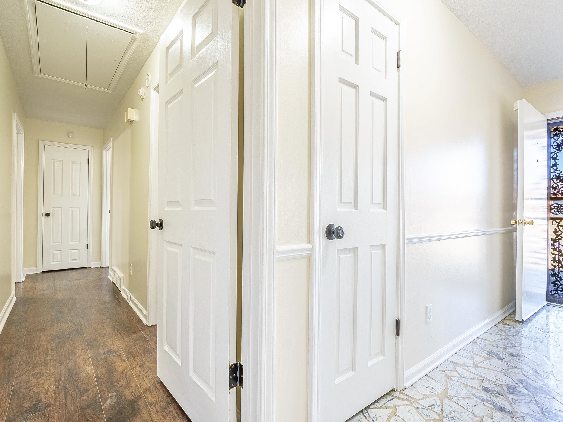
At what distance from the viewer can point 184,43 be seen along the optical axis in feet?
4.74

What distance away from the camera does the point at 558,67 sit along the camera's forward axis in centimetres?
295

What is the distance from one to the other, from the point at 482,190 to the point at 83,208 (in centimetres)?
544

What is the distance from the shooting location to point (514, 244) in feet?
10.1

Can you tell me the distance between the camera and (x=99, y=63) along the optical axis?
8.70ft

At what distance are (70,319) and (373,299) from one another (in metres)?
2.62

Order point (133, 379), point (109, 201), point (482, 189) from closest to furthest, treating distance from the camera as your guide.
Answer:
point (133, 379), point (482, 189), point (109, 201)

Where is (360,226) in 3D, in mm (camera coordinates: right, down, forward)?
(372, 75, 1401)

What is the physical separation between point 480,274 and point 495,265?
1.29 ft

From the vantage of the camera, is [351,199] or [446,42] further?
[446,42]

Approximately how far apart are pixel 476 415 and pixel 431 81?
186 cm

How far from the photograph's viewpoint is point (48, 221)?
443 centimetres

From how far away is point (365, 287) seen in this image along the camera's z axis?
1434 mm

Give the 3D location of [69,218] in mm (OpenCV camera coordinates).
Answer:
(-3440, 125, 4614)

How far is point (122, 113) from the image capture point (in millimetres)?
3503

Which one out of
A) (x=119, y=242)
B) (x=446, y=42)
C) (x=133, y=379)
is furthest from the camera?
(x=119, y=242)

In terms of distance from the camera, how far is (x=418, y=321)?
5.76 feet

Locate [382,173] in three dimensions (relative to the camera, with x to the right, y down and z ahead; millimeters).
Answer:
(518, -194, 1529)

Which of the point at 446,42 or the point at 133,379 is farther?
the point at 446,42

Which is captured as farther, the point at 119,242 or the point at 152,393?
the point at 119,242

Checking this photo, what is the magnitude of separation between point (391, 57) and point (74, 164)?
16.4 ft

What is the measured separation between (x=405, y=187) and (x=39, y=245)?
5.16m

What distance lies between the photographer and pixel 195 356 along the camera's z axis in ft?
4.33
